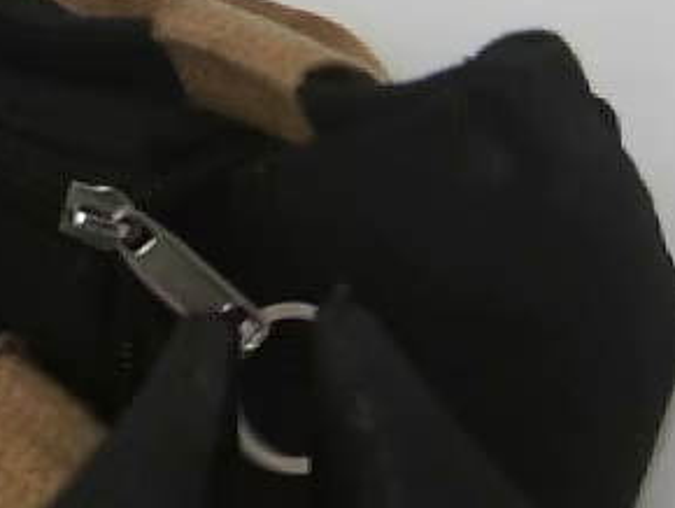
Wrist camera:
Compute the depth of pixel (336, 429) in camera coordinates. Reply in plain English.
That's 10.0 cm.

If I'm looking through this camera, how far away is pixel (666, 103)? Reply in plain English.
It's roughly 33.4 cm from the lens.

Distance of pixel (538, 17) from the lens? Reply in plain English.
Roughly 35.2 cm from the viewpoint.

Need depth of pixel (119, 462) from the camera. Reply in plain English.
Roughly 8.8 cm from the viewpoint.

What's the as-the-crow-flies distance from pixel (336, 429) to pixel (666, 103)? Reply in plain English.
About 26.0 cm, straight-line.

